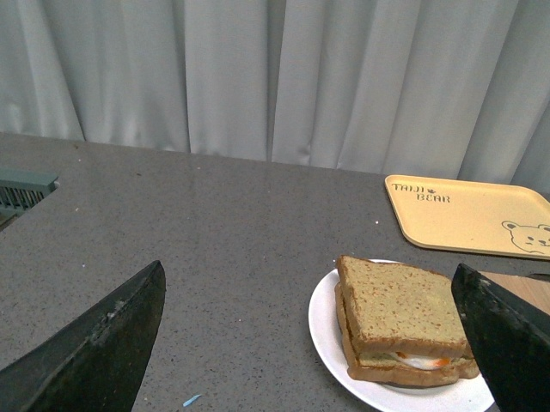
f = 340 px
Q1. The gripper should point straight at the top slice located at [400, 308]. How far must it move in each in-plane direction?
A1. Right 0.112 metres and down 0.182 metres.

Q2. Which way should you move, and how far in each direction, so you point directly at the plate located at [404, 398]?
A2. Right 0.108 metres and down 0.236 metres.

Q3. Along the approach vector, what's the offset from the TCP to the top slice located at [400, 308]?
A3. 0.161 metres.

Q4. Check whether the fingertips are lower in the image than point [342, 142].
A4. Yes.

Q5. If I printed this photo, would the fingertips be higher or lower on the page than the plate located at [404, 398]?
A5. Higher.

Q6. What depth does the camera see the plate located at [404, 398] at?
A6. 0.309 metres.

